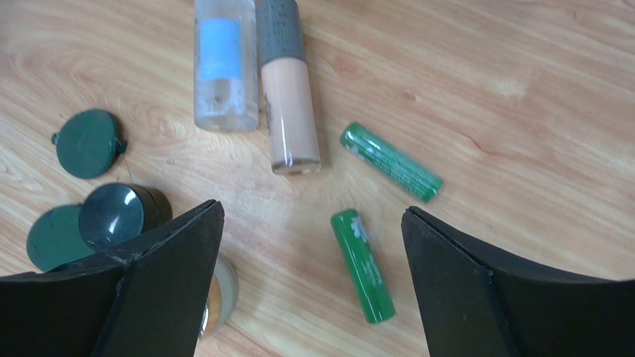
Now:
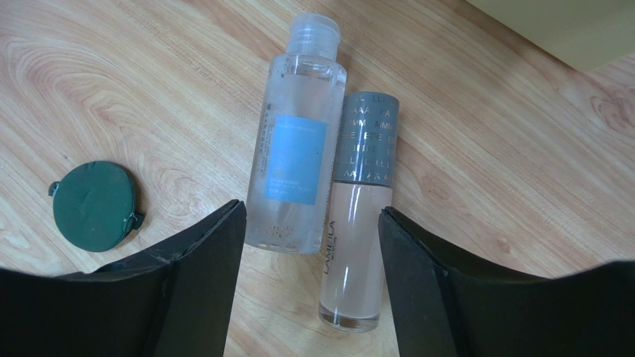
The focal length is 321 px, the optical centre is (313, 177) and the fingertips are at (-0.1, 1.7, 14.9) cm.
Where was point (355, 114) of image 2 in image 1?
[263, 12]
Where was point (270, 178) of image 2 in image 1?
[203, 66]
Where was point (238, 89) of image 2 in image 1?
[182, 33]
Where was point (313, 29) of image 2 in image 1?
out of view
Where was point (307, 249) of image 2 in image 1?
[242, 112]
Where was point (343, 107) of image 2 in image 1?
[256, 14]
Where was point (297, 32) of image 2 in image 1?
out of view
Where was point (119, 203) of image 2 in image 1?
[105, 134]
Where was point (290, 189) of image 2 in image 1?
[219, 69]
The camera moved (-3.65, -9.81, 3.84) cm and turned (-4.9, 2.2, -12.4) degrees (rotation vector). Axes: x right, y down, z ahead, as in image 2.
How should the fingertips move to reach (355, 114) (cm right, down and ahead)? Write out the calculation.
Same point in image 1: (263, 12)
Lens distortion: small
With the camera's turn undone = (263, 12) rotated by (4.9, -2.2, 12.4) degrees = (289, -34)
Disparity in y = -34 − 114 = -148 px
Pixels from centre = -34 − 177 = -211 px
Depth = (focal length × move down − pixels from centre × move ahead) / disparity = (321 × (-9.81) − (-211) × 3.84) / (-148) = (-3149.01 − (-810.24)) / (-148) = -2338.77 / (-148) = 15.8 cm
Right of the camera = (x − centre x) × depth / focal length = (355 − 313) × 15.8 / 321 = 2.1 cm
Down from the camera = (y − centre y) × depth / focal length = (114 − 177) × 15.8 / 321 = -3.1 cm
From the fingertips = (right, down, depth) − fingertips = (2.1, -3.1, 15.8) − (-0.1, 1.7, 14.9) = (2.2, -4.8, 0.9) cm
Is that point where the fingertips would close? no
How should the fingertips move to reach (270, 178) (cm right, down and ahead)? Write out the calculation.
Same point in image 1: (203, 66)
Lens distortion: small
With the camera's turn undone = (203, 66) rotated by (4.9, -2.2, 12.4) degrees = (216, 9)
Disparity in y = 9 − 178 = -169 px
Pixels from centre = 9 − 177 = -168 px
Depth = (focal length × move down − pixels from centre × move ahead) / disparity = (321 × (-9.81) − (-168) × 3.84) / (-169) = (-3149.01 − (-645.12)) / (-169) = -2503.89 / (-169) = 14.8 cm
Right of the camera = (x − centre x) × depth / focal length = (270 − 313) × 14.8 / 321 = -2.0 cm
Down from the camera = (y − centre y) × depth / focal length = (178 − 177) × 14.8 / 321 = 0.0 cm
From the fingertips = (right, down, depth) − fingertips = (-2.0, 0.0, 14.8) − (-0.1, 1.7, 14.9) = (-1.9, -1.7, -0.1) cm
Is that point where the fingertips would close? maybe
